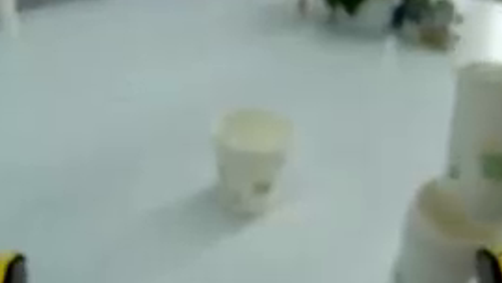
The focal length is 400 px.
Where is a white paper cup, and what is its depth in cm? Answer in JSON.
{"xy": [251, 142], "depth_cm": 34.1}
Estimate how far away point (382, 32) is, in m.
0.90
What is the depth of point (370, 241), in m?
0.33
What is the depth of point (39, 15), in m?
0.91
